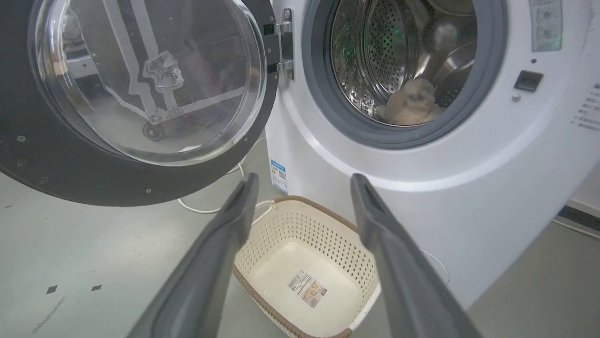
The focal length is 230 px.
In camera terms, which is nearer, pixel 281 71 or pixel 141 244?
pixel 281 71

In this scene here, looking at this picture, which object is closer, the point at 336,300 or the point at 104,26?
the point at 104,26

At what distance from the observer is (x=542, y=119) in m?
0.259

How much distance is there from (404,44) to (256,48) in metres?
0.476

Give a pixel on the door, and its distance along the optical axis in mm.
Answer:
(46,155), 263 mm

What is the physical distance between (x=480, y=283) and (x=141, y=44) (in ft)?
2.291

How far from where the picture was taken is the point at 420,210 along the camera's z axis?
0.426 meters

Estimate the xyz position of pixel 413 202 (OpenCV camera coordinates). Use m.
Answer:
(0.216, 0.066, 0.430)

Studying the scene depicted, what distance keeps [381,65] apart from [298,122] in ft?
1.261

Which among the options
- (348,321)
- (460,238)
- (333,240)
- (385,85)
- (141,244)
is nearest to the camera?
(460,238)

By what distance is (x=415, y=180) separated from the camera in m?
0.423

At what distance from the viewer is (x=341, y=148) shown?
528 millimetres

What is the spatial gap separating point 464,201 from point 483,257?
11.0 cm

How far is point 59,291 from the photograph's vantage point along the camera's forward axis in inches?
21.97

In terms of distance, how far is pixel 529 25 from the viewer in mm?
240

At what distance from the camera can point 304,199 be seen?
1.888ft

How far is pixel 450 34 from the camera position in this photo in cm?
58.9

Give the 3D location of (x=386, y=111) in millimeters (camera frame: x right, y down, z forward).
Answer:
(256, -161, 666)
